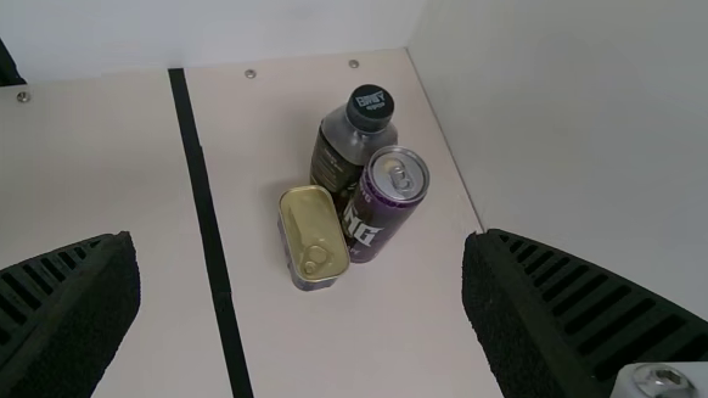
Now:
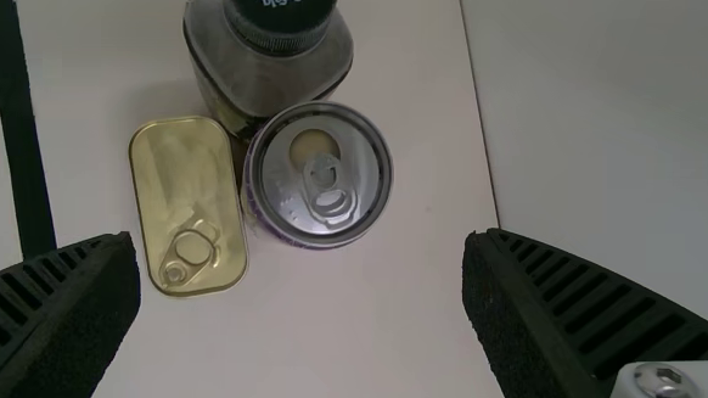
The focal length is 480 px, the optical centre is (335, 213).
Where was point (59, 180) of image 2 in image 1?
[228, 235]
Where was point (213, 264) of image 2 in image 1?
[329, 263]
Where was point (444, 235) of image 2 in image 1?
[458, 256]
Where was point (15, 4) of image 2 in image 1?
[201, 147]
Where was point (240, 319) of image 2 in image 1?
[340, 312]
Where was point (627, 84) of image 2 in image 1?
[531, 140]
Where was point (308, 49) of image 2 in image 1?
[383, 128]
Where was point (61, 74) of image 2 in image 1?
[227, 179]
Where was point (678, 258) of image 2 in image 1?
[578, 213]
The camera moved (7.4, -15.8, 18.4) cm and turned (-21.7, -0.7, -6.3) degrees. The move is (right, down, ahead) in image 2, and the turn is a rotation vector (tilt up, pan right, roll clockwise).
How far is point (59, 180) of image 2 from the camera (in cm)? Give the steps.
Same point in image 1: (228, 235)
Lens distortion: small
Corrected for the turn = (228, 235) rotated by (21.7, 0.7, 6.3) degrees = (236, 35)
Disparity in x = 236 − 59 = 177 px
Pixels from centre = 236 − 335 = -99 px
Depth = (focal length × move right − pixels from centre × move ahead) / disparity = (480 × 7.4 − (-99) × 18.4) / 177 = (3552 − (-1821.6)) / 177 = 5373.6 / 177 = 30.4 cm
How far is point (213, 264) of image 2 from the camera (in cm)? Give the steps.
Same point in image 1: (329, 263)
Lens distortion: small
Corrected for the turn = (329, 263) rotated by (21.7, 0.7, 6.3) degrees = (340, 77)
Disparity in y = 77 − 264 = -187 px
Pixels from centre = 77 − 213 = -136 px
Depth = (focal length × move down − pixels from centre × move ahead) / disparity = (480 × (-15.8) − (-136) × 18.4) / (-187) = (-7584 − (-2502.4)) / (-187) = -5081.6 / (-187) = 27.2 cm
